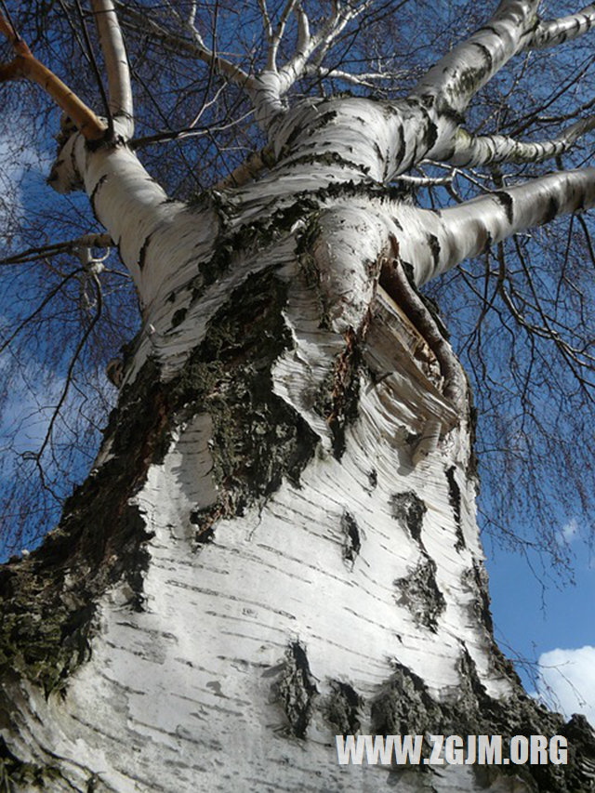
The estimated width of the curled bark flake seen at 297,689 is four centimetres.
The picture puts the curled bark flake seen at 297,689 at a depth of one hundred four centimetres.
